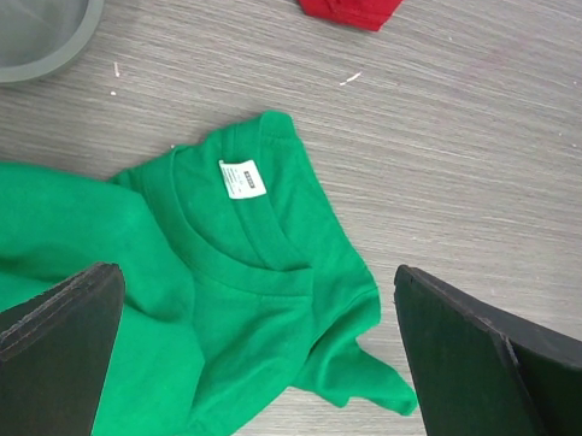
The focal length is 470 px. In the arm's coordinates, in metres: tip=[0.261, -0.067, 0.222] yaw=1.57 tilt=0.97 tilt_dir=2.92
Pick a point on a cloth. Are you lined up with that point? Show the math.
Cloth: pixel (252, 294)
Where the gripper would land if lowered vertically: (181, 258)
Error right in the picture ≈ 0.056 m
Error up in the picture ≈ -0.028 m
Picture right, in the arm's axes = (cos(yaw), sin(yaw)) = (cos(1.57), sin(1.57)) = (0.001, 1.000)
Picture up, in the arm's axes = (-sin(yaw), cos(yaw)) = (-1.000, 0.001)
Move = error right * picture right + error up * picture up = 0.056 * (0.001, 1.000) + (-0.028) * (-1.000, 0.001) = (0.028, 0.056) m
Goal = tip + move = (0.261, -0.067) + (0.028, 0.056) = (0.289, -0.011) m
Length of the move = sqrt(0.028^2 + 0.056^2) = 0.063 m
Lined up (within 0.02 m)? 0.063 >= 0.02, so no
